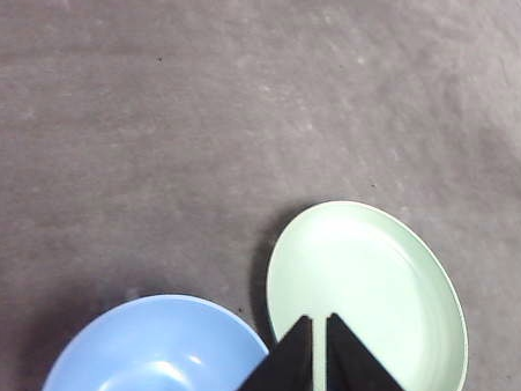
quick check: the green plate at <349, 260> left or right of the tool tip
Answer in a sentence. Relative to the gripper, the green plate at <349, 260> is on the right.
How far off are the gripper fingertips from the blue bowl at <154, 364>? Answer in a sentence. The blue bowl at <154, 364> is located 25.2 cm from the end effector's fingertips.
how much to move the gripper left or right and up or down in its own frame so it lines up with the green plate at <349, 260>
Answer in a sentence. The in-plane displacement from the gripper axis to the green plate at <349, 260> amounts to 2.5 cm to the right and 14.2 cm down.
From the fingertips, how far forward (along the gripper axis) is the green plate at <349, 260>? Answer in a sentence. Ignoring sideways offset, the green plate at <349, 260> is ahead of the fingertips along the tool axis by 31.8 cm.
